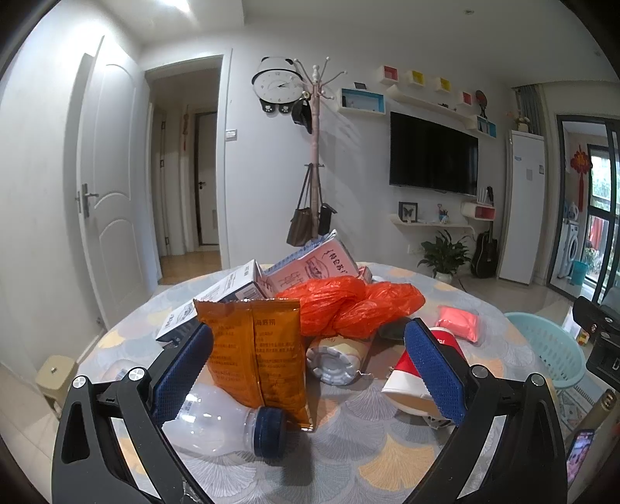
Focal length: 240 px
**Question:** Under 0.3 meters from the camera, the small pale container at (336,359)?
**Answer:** Yep

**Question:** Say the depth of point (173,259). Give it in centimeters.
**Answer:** 279.5 centimeters

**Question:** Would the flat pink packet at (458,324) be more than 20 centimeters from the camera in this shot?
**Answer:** Yep

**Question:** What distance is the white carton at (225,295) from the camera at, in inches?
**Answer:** 8.2 inches

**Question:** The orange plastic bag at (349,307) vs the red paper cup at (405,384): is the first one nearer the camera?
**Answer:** Nope

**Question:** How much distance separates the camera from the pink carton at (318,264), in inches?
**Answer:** 10.8 inches

